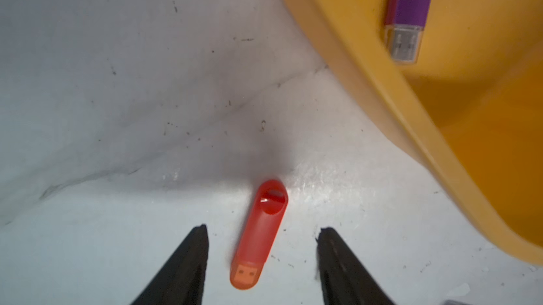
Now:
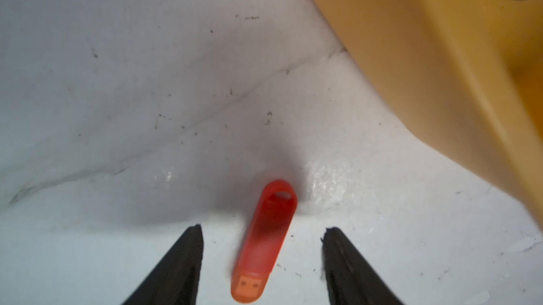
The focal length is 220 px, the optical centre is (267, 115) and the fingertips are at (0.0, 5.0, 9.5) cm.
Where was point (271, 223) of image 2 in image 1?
[265, 218]
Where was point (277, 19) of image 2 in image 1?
[269, 40]
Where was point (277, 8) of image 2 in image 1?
[269, 31]
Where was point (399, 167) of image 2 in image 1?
[381, 169]
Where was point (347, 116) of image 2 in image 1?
[333, 124]
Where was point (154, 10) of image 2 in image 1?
[164, 35]
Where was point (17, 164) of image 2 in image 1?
[46, 165]
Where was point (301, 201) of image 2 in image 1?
[292, 199]
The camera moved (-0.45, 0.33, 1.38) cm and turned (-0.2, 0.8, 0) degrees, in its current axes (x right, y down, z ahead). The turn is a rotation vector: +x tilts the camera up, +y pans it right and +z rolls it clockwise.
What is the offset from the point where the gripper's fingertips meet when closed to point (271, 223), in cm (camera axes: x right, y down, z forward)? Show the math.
Match in image 1: (265, 218)
Lens distortion: small
Without the rotation = (265, 218) rotated by (0.2, -0.8, 0) degrees = (262, 217)
Shift in x = 262 - 271 = -9 px, too small to triangulate
Estimated depth ~ 10.3 cm
Right of the camera ~ 0.2 cm
Down from the camera ~ 4.8 cm
Offset = (right, down, depth) - fingertips = (0.2, 4.8, 10.3) - (0.0, 5.0, 9.5) = (0.2, -0.2, 0.8) cm
Between the fingers? maybe
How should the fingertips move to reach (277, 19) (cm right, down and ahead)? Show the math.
Match in image 1: (269, 40)
Lens distortion: small
Without the rotation = (269, 40) rotated by (0.2, -0.8, 0) degrees = (266, 39)
Shift in y = 39 - 19 = 20 px
Pixels from centre = 39 - 115 = -76 px
Depth = (focal length * move down - pixels from centre * move ahead) / shift = (220 * 0.33 - (-76) * 1.38) / 20 = (72.6 - (-104.88)) / 20 = 177.48 / 20 = 8.9 cm
Right of the camera ~ 0.4 cm
Down from the camera ~ -3.6 cm
Offset = (right, down, depth) - fingertips = (0.4, -3.6, 8.9) - (0.0, 5.0, 9.5) = (0.4, -8.6, -0.6) cm
Between the fingers? no
